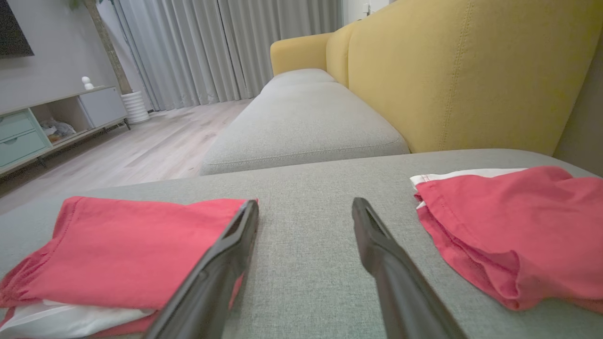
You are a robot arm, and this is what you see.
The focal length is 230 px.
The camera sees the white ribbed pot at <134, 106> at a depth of 276.4 centimetres.
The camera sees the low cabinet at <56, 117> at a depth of 207.2 centimetres.
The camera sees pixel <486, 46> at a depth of 40.5 centimetres.
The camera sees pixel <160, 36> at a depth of 304.9 centimetres.
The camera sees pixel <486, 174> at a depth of 24.4 centimetres.
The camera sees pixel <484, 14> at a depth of 38.7 centimetres.
